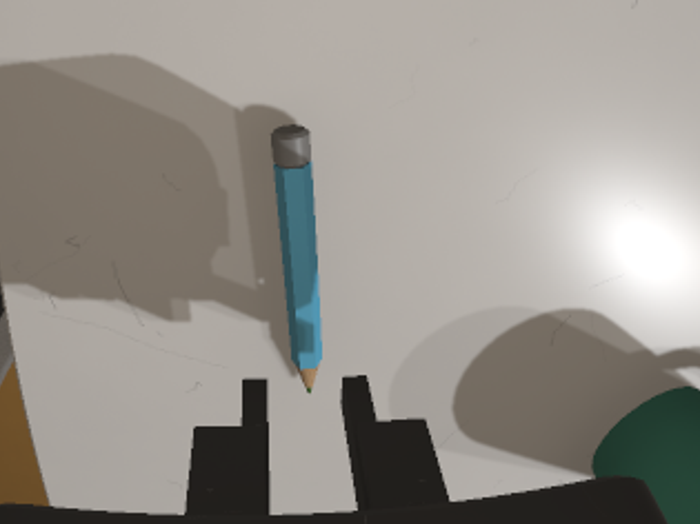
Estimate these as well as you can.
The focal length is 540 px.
point x=58, y=271 → the pencil near x=298, y=247 length - 0.072m
depth of point x=310, y=320 - 0.151m
the pencil near x=298, y=247 z distance from camera - 0.138m
